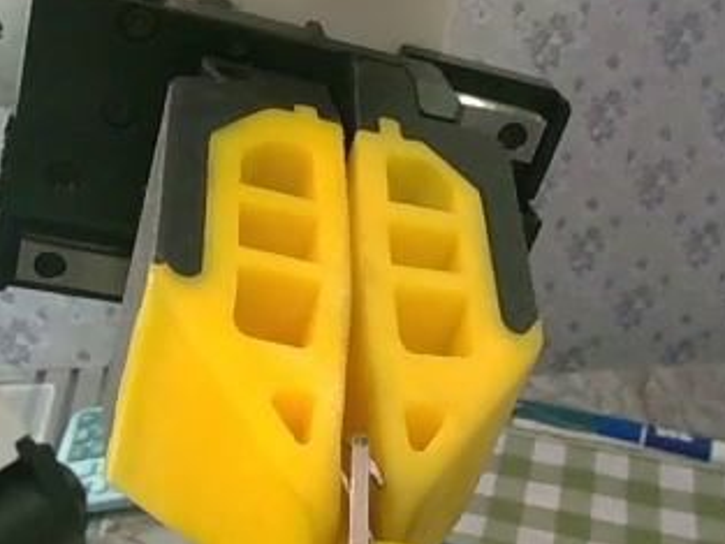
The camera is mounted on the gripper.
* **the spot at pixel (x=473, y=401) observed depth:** 11.0 centimeters
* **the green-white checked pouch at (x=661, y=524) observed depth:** 65.1 centimeters
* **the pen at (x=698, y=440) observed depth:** 71.6 centimeters
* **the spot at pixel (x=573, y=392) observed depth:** 81.1 centimeters
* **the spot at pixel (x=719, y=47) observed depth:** 77.5 centimeters
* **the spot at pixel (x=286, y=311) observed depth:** 11.4 centimeters
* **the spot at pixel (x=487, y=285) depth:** 12.3 centimeters
